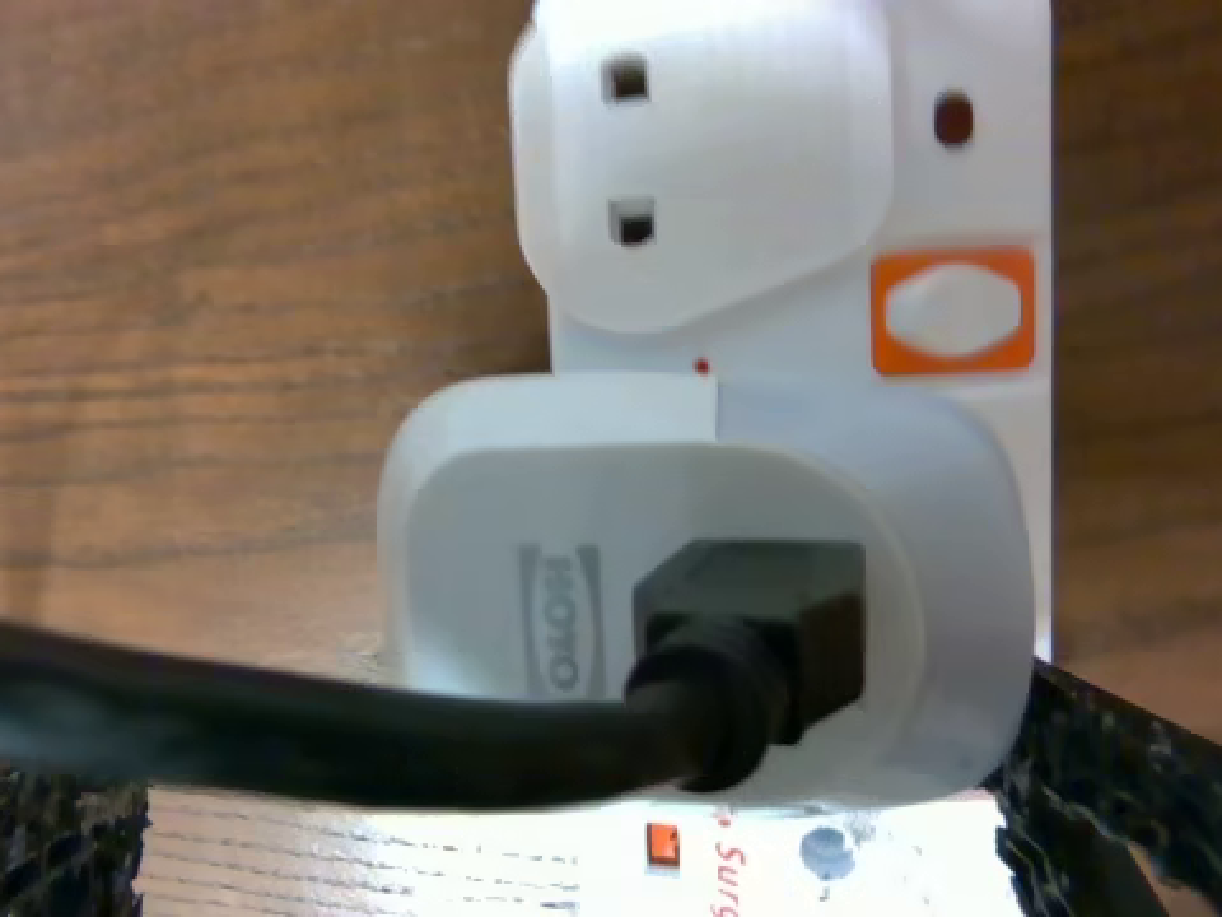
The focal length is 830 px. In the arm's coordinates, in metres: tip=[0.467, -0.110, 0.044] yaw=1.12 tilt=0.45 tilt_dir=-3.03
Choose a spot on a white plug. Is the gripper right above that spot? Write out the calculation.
White plug: at (558, 475)
Spot straight below the gripper: (608, 639)
Offset right in the picture ≈ 0.005 m, ignoring height (the point only appears left of the landing spot because of the viewpoint)
Offset up in the picture ≈ 0.033 m
Picture right, in the arm's axes = (cos(yaw), sin(yaw)) = (cos(1.12), sin(1.12)) = (0.436, 0.900)
Picture up, in the arm's axes = (-sin(yaw), cos(yaw)) = (-0.900, 0.436)
Move = offset right × picture right + offset up × picture up = 0.005 × (0.436, 0.900) + 0.033 × (-0.900, 0.436) = (-0.028, 0.019) m
New position = tip + move = (0.467, -0.110) + (-0.028, 0.019) = (0.439, -0.091) m
Length of the move = √((-0.028)² + 0.019²) = 0.034 m
Lined up (within 0.02 m)? 0.034 ≥ 0.02, so no
